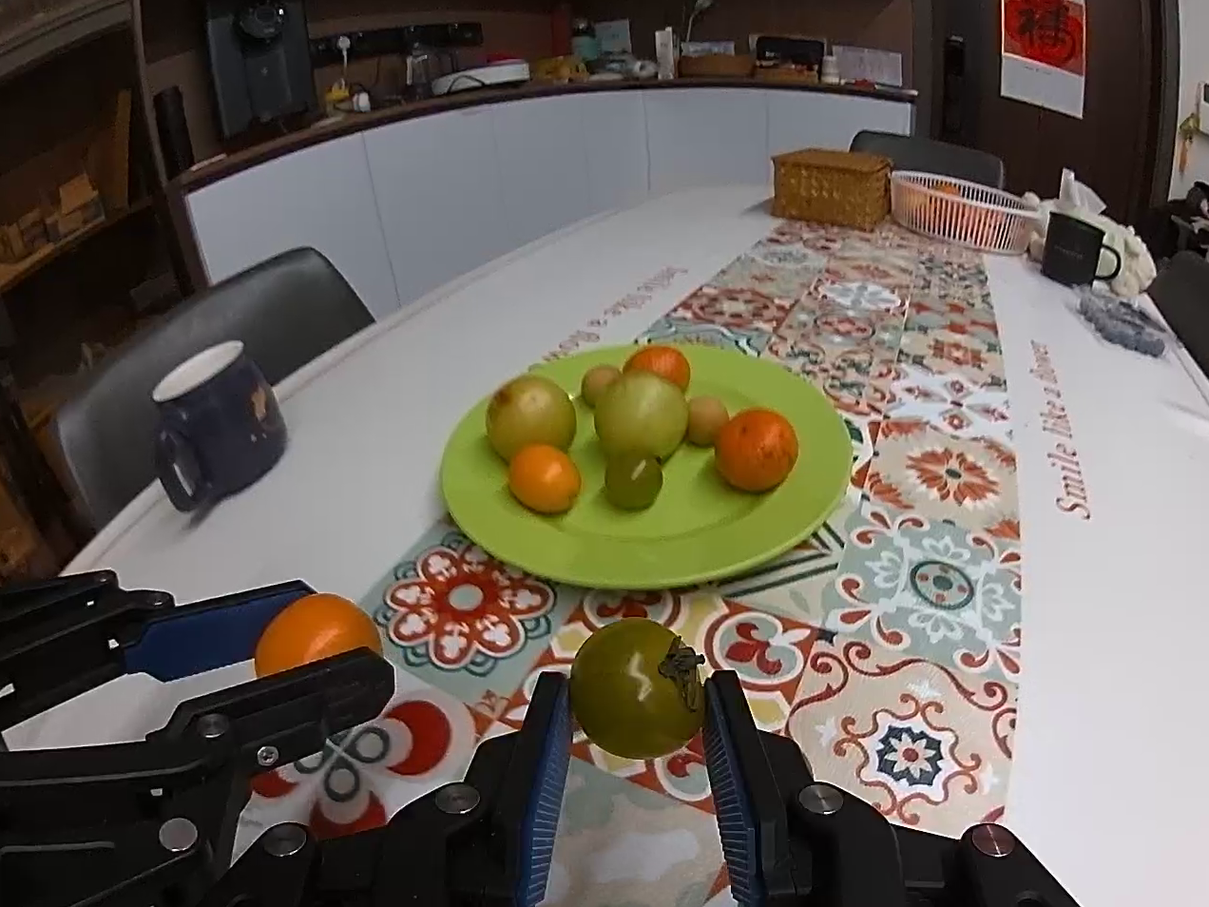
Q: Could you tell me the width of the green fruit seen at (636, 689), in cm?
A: 2.7 centimetres.
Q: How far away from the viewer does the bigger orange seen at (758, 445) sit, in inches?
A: 10.7 inches.
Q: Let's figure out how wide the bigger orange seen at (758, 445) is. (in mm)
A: 42 millimetres.
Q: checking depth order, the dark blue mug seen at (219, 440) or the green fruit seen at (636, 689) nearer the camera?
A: The green fruit.
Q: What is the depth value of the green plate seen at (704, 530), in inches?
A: 10.7 inches.
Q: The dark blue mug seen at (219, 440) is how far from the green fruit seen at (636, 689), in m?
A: 0.355 metres.
